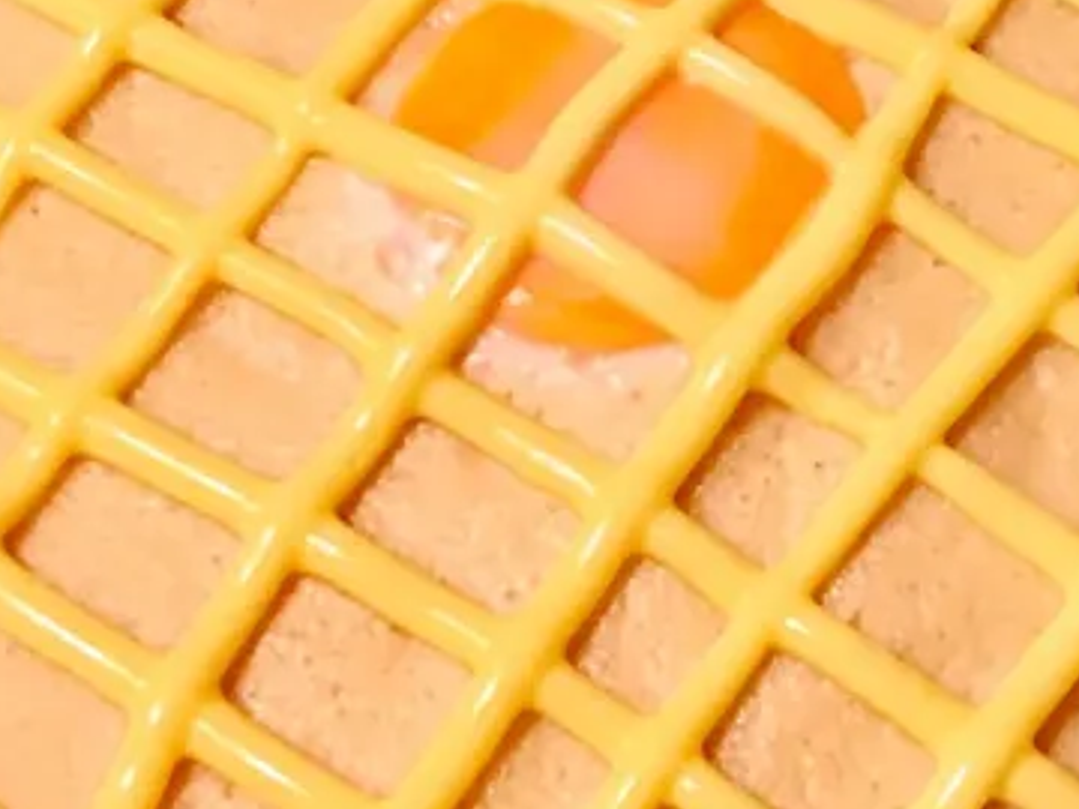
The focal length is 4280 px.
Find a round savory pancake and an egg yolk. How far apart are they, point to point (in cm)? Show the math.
Round savory pancake: pixel (609, 400), depth ≈ 40.0 cm
Egg yolk: pixel (645, 166), depth ≈ 41.0 cm
Difference across the image ≈ 2.2 cm
Depth difference = 41.0 − 40.0 = 1.0 cm
Distance = √(difference across the image² + depth difference²) = √(2.2² + 1.0²) = 2.4 cm
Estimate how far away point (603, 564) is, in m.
0.390
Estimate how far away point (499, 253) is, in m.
0.401
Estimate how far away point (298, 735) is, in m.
0.388
